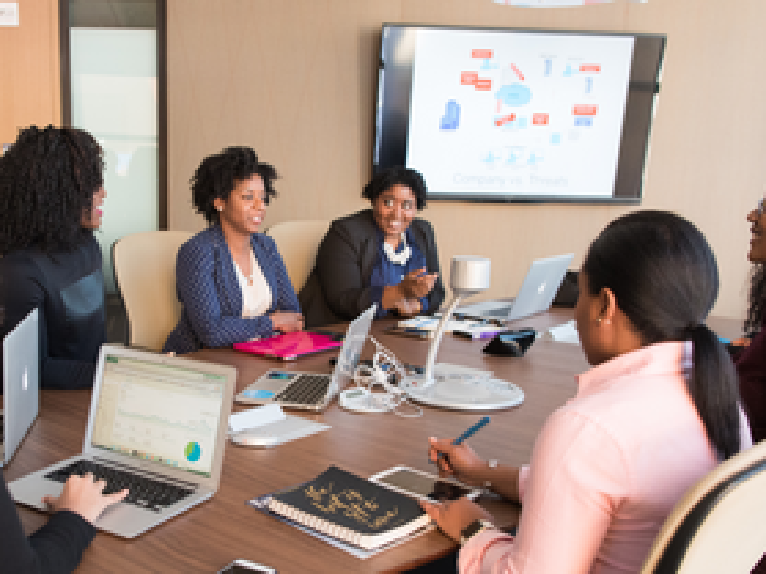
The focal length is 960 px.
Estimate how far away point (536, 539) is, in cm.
117.2
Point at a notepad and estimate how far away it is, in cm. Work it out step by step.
Pixel: (350, 509)
Edge pixels: (270, 498), (426, 523)
Apparent size = sqrt((426 - 270)^2 + (523 - 498)^2) = 158 px
True size ≈ 23.7 cm
Distance = focal length * true size / apparent size = 960 * 23.7 / 158 = 144.0 cm
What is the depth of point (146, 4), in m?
4.034
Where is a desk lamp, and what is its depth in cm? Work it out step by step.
Pixel: (459, 377)
Edge pixels: (459, 407), (462, 256)
Apparent size = sqrt((462 - 459)^2 + (407 - 256)^2) = 151 px
True size ≈ 32.1 cm
Distance = focal length * true size / apparent size = 960 * 32.1 / 151 = 204.1 cm
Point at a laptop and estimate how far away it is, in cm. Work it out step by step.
Pixel: (146, 438)
Edge pixels: (39, 509), (226, 366)
Apparent size = sqrt((226 - 39)^2 + (509 - 366)^2) = 235 px
True size ≈ 37.6 cm
Distance = focal length * true size / apparent size = 960 * 37.6 / 235 = 153.6 cm
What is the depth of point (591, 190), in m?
4.234
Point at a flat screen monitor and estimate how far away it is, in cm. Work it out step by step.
Pixel: (517, 111)
Edge pixels: (380, 102), (652, 119)
Apparent size = sqrt((652 - 380)^2 + (119 - 102)^2) = 273 px
True size ≈ 116.8 cm
Distance = focal length * true size / apparent size = 960 * 116.8 / 273 = 410.7 cm
